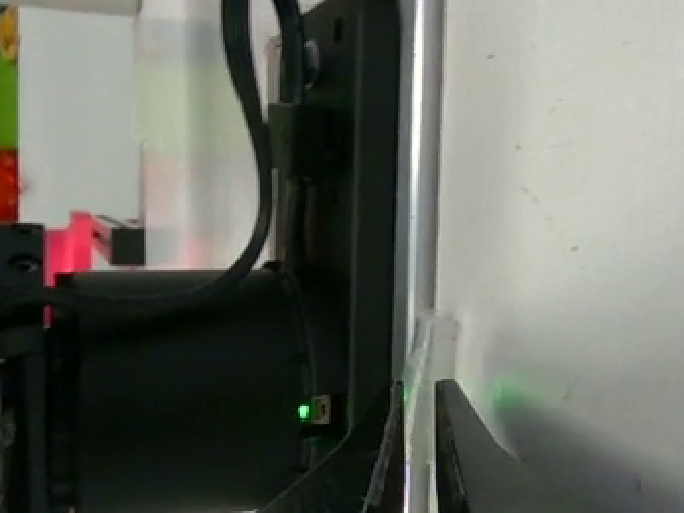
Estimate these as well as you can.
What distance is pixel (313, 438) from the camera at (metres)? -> 0.186
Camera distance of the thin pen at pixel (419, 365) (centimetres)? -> 16.4
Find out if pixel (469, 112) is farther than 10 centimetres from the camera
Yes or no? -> yes
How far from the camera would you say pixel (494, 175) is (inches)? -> 5.7
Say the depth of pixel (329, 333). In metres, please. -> 0.188
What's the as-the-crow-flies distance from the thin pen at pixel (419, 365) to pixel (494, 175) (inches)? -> 1.7
